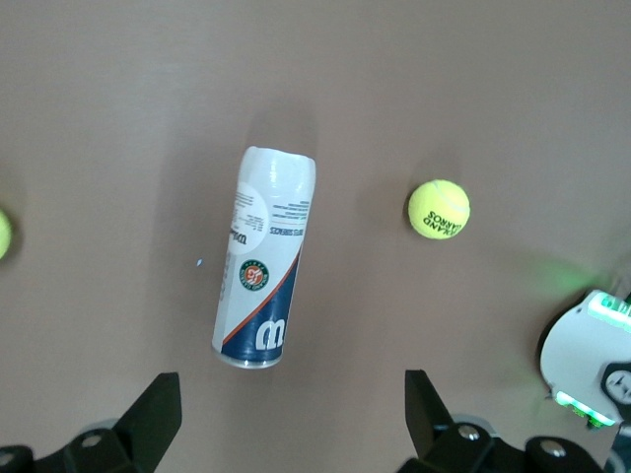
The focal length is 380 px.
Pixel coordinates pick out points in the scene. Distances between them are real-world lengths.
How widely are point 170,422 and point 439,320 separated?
1.454 ft

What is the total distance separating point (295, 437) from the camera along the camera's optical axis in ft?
1.628

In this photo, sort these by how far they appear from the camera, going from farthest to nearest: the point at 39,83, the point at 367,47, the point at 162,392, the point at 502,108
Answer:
the point at 502,108 → the point at 367,47 → the point at 39,83 → the point at 162,392

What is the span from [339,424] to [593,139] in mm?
525

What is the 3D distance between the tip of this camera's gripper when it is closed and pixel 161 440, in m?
0.056

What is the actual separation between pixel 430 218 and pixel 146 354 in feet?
1.134

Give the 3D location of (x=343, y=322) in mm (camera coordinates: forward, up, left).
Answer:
(478, -106, -32)

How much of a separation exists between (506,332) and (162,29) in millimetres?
579

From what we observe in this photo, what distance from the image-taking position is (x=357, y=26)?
40.1cm

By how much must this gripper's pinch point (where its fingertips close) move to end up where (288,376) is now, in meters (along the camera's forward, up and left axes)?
(0.310, -0.113, 0.026)

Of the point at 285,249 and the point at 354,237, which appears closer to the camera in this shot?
the point at 285,249

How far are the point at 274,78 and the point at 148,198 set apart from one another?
17.7 centimetres

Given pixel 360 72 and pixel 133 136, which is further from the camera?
pixel 360 72

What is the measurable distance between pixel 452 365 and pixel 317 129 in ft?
1.246

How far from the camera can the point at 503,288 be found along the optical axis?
0.540m

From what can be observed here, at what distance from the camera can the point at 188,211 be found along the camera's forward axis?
395mm

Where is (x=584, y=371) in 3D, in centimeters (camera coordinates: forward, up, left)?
(52.0, -18.3, -36.7)

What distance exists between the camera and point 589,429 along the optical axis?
668mm

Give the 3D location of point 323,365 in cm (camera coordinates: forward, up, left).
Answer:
(48.4, -16.1, -0.8)

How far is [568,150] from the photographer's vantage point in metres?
0.517

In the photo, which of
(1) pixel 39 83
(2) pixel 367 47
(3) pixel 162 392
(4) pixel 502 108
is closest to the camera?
(3) pixel 162 392

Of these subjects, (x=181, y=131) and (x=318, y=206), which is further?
(x=318, y=206)

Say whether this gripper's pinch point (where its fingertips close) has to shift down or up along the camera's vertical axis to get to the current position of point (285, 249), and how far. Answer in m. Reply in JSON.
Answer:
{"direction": "up", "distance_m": 0.049}

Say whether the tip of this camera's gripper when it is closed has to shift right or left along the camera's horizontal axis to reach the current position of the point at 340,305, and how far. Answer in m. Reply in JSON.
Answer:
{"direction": "right", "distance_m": 0.039}

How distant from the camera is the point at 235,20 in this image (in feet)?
1.204

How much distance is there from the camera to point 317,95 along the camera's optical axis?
40.6cm

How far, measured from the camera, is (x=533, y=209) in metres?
0.523
